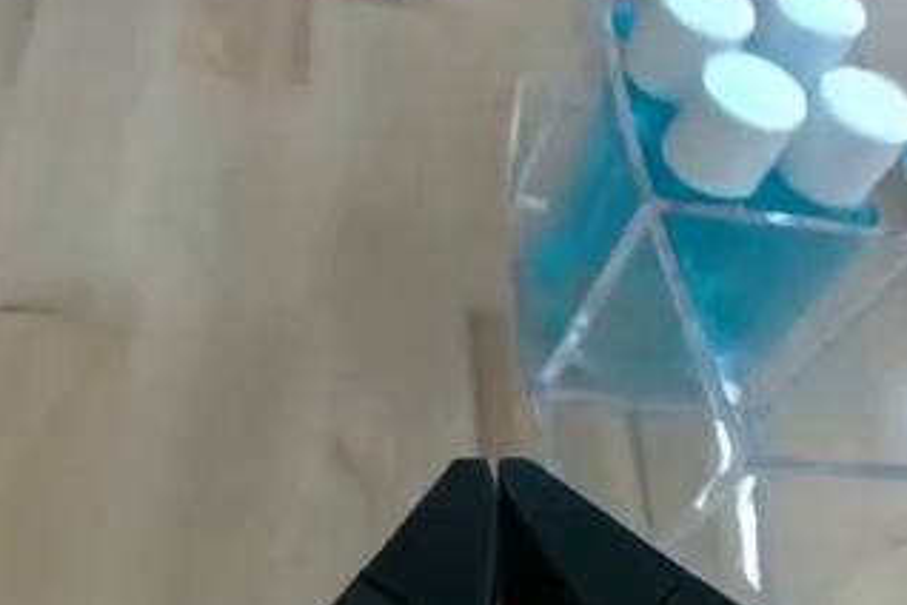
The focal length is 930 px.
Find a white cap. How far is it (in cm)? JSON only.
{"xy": [748, 109], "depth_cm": 18.0}
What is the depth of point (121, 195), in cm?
25.7
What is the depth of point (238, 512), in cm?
21.5
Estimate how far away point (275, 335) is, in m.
0.243
